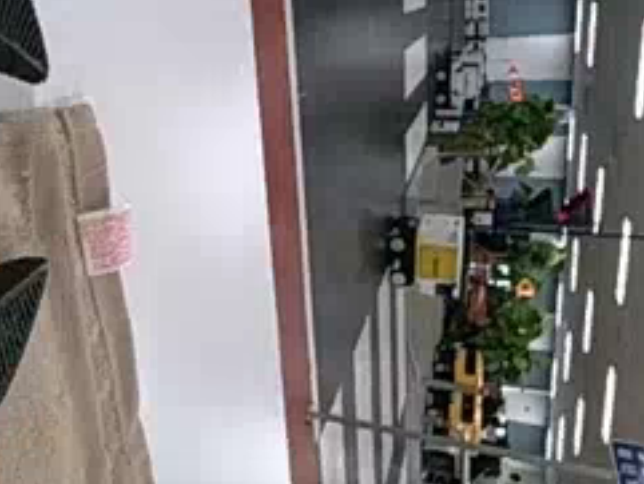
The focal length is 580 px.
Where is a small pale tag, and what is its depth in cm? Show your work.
Pixel: (105, 225)
Endpoints: (103, 212), (112, 270)
Span in pixels = √((112 - 103)² + (270 - 212)²) = 59 px
Real span ≈ 2.4 cm
Depth = focal length × real span / span in pixels = 580 × 2.4 / 59 = 23.6 cm
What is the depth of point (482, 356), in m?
9.43
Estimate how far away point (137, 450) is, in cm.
26.6
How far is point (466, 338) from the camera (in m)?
10.17
